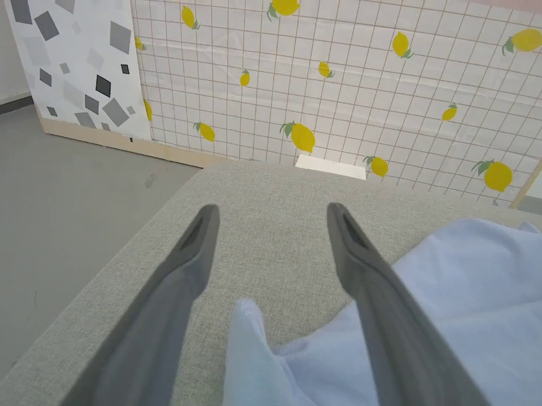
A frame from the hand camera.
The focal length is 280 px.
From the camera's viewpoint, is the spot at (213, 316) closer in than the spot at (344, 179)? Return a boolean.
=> True
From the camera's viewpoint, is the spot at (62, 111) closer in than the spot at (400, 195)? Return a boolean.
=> False
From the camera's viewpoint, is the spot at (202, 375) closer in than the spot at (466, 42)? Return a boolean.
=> True
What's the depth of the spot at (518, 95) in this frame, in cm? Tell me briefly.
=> Roughly 65.6 cm.
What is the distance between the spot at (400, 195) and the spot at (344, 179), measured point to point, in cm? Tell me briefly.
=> Straight line: 7.2 cm.
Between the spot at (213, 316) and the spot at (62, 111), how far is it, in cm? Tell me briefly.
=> About 117.2 cm, straight-line.
